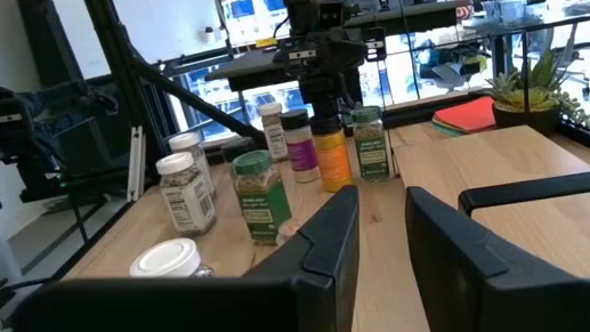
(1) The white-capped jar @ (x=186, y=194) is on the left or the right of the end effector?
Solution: Relative to the end effector, the white-capped jar @ (x=186, y=194) falls on the left.
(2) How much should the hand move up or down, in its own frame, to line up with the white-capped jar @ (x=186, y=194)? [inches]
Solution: The up/down move of the end effector in its own frame that lines it up with the white-capped jar @ (x=186, y=194) is 7.2 inches down.
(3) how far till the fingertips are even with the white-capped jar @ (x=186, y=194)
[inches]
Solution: For the fingertips to be even with the white-capped jar @ (x=186, y=194), the arm must advance 12.8 inches.
